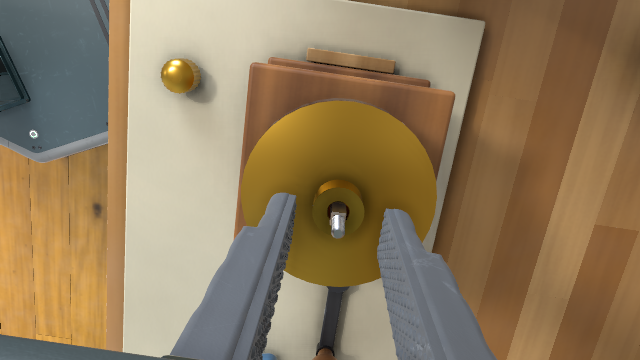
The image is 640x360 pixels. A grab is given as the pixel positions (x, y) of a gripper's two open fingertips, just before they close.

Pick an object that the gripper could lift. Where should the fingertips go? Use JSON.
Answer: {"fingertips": [[177, 44], [191, 105]]}

